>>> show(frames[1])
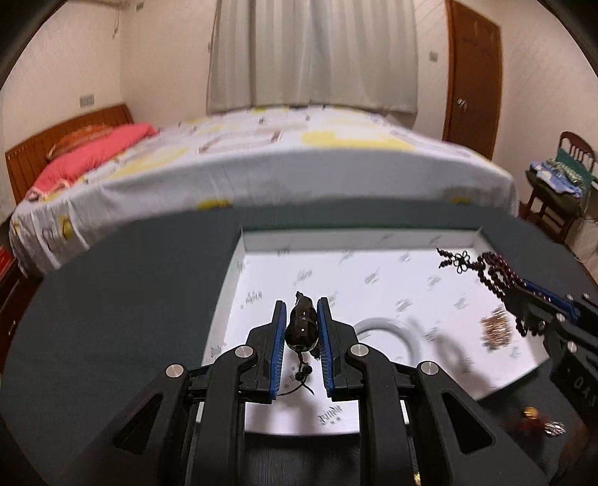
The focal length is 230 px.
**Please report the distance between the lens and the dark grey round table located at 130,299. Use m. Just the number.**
0.223

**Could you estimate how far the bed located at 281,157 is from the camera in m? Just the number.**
0.416

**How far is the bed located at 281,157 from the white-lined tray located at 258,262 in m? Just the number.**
0.246

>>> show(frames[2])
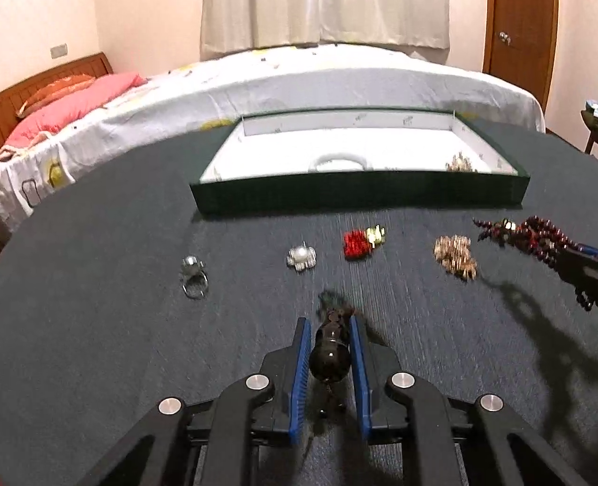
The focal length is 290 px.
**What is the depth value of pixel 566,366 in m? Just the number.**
0.108

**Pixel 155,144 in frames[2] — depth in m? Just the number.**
0.527

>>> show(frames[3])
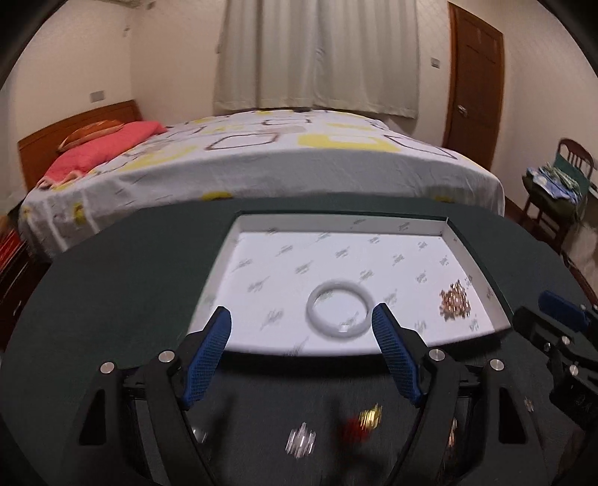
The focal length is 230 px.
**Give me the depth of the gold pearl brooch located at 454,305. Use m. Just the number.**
0.205

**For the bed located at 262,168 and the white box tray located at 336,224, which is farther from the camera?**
bed

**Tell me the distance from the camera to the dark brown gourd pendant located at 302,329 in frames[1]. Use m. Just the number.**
0.104

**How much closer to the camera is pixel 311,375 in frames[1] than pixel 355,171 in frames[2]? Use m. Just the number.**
0.068

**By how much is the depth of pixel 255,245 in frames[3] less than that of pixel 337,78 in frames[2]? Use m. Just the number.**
0.227

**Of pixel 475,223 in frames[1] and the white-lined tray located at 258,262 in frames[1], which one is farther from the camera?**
pixel 475,223 in frames[1]

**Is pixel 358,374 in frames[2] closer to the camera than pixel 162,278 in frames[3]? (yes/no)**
yes

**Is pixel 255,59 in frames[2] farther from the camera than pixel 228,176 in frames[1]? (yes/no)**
yes

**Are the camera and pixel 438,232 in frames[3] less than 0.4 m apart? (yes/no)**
yes

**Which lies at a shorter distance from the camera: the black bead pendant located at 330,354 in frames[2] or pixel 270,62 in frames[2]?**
black bead pendant located at 330,354 in frames[2]

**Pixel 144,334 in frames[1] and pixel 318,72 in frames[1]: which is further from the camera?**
pixel 318,72 in frames[1]

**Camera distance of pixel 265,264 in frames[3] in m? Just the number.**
0.281

